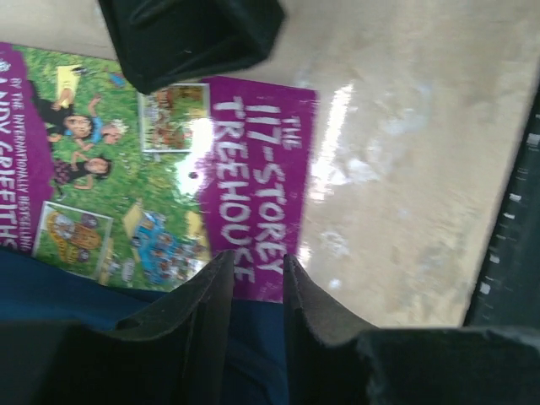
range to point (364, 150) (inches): 8.9
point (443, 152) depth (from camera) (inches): 9.1
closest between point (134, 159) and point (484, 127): point (134, 159)
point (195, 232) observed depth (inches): 7.7
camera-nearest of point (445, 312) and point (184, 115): point (184, 115)
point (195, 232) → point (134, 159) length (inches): 2.1
